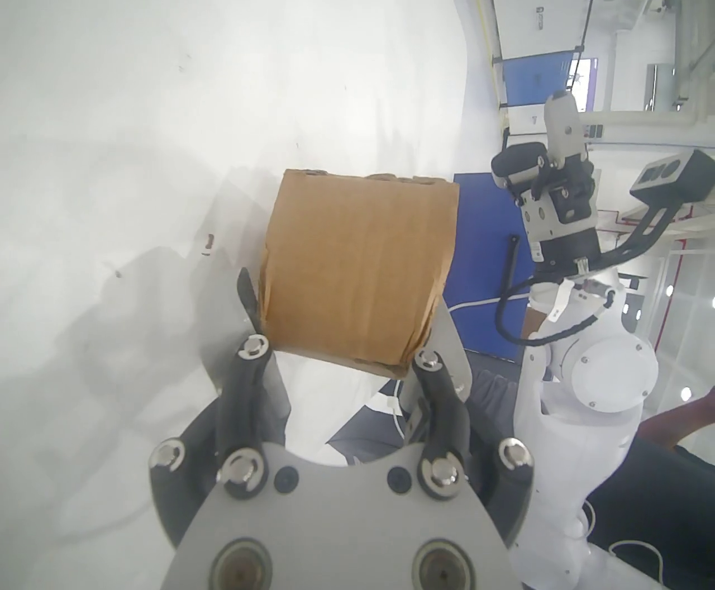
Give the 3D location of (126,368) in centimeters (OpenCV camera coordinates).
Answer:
(-9.9, 3.3, 11.6)

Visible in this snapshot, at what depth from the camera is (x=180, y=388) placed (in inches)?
5.47

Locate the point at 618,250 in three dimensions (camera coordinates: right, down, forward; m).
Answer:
(0.251, -0.041, 0.233)

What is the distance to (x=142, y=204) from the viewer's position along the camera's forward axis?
11.0 centimetres

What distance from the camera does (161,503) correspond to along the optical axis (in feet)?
0.205

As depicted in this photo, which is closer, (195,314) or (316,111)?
(195,314)

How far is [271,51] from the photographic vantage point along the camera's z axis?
0.480 ft

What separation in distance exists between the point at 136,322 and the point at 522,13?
476.6 cm

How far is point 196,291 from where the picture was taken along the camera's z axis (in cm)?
13.8

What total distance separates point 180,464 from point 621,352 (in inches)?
12.69

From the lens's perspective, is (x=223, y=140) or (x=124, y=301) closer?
(x=124, y=301)

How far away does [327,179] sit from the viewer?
0.399ft

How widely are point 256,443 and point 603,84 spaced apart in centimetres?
721.0

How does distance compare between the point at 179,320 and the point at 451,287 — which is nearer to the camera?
the point at 179,320

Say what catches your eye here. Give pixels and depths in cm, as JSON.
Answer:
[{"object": "brown cardboard carton", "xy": [358, 270], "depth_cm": 11.2}]

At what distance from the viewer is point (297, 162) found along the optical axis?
0.591 ft

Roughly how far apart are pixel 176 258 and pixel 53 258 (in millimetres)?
44

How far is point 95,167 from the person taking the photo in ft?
0.309
